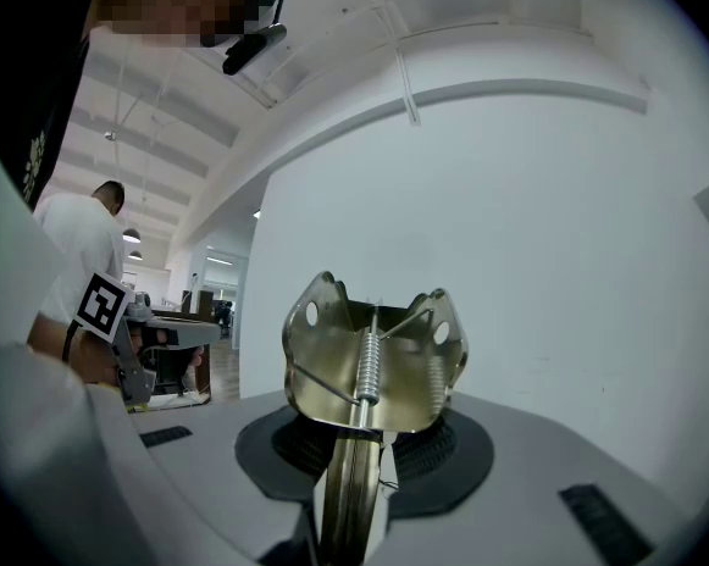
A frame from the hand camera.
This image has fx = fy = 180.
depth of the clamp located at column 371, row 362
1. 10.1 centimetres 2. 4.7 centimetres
1
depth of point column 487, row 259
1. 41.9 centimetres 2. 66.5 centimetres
1
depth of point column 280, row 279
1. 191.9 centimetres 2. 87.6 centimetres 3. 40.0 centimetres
2
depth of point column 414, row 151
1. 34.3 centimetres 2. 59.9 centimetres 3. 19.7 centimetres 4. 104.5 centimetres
2
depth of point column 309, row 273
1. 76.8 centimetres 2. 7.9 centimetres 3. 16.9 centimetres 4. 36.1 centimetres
1
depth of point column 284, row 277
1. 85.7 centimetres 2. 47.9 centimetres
1
